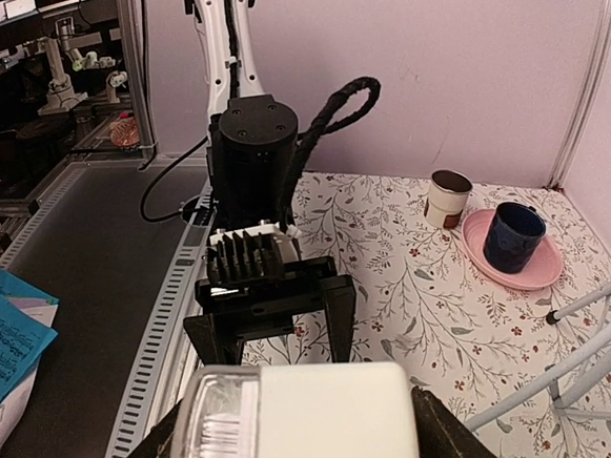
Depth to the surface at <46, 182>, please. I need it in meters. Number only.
0.717

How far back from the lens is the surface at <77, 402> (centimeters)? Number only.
33.7

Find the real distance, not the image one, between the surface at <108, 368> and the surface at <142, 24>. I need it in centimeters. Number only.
63.4

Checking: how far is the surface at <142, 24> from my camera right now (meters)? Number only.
0.595

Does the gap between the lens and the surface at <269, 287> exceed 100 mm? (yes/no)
Yes

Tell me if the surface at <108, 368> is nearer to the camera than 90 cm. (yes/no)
Yes

